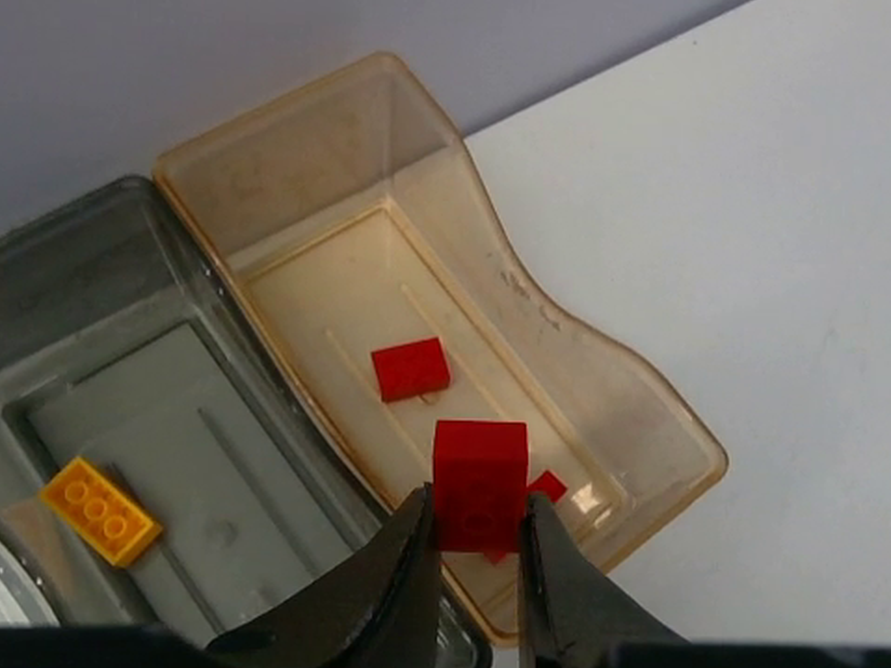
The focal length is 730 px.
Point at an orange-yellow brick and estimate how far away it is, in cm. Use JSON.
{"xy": [118, 529], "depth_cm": 21.5}
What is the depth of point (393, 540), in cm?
10.9
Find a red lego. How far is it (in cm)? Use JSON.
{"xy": [412, 371], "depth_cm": 24.5}
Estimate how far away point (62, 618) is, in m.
0.18
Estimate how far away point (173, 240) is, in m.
0.20
